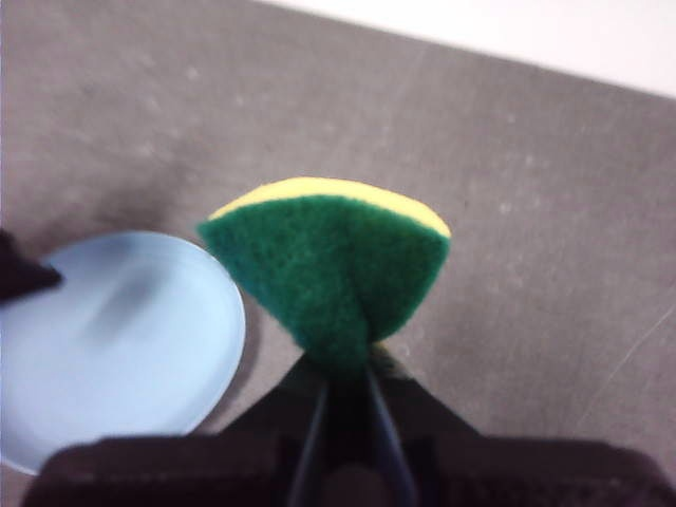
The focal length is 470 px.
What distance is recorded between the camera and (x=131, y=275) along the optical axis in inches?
16.33

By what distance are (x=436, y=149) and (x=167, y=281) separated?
0.320 meters

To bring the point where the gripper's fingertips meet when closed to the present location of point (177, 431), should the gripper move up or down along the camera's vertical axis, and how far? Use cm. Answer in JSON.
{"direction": "down", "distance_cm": 10.2}

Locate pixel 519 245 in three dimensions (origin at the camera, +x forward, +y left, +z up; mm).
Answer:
(470, -170, 6)

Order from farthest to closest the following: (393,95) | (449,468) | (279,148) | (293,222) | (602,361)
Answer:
(393,95)
(279,148)
(602,361)
(293,222)
(449,468)

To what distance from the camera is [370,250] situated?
0.101 metres

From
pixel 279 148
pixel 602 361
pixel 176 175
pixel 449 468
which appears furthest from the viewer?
pixel 279 148

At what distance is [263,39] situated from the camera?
0.639 m

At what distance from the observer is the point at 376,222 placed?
0.322ft

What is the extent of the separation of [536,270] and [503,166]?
5.40 inches

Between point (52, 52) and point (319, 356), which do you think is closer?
point (319, 356)

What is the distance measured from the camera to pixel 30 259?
0.426 meters

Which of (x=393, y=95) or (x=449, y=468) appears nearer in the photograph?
(x=449, y=468)

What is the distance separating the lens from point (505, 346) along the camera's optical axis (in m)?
0.408

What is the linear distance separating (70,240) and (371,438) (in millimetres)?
422

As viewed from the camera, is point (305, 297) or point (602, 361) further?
point (602, 361)

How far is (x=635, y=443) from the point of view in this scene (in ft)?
1.208

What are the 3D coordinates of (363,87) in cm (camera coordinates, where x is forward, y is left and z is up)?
(59.5, -2.2, 20.6)

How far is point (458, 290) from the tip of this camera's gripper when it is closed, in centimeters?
32.0

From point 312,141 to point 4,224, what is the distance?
12.19 inches

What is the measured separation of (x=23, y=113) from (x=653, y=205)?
2.276 feet

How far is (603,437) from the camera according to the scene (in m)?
0.369

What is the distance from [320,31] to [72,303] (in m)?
0.478

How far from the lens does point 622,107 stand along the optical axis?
1.994 ft

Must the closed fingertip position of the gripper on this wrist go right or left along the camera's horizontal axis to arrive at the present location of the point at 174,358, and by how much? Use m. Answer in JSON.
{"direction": "left", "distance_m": 0.135}

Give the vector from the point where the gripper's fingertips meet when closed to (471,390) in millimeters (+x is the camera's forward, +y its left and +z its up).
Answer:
(250, -101, -85)

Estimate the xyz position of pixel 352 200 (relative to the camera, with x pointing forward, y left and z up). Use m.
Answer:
(0.096, -0.001, 0.011)
